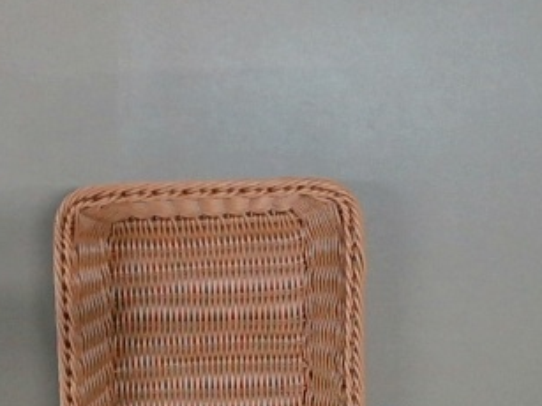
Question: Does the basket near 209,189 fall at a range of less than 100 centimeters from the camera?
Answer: Yes.

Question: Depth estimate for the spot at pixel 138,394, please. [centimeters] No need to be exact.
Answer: The camera is 60 centimeters from the spot at pixel 138,394.

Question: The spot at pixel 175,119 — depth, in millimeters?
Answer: It's roughly 589 millimeters from the lens.

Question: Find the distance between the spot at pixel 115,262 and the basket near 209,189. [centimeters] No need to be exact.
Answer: approx 12 centimeters

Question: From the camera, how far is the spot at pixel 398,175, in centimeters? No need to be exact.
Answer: It's 61 centimeters away.

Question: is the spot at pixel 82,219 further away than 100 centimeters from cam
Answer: No.

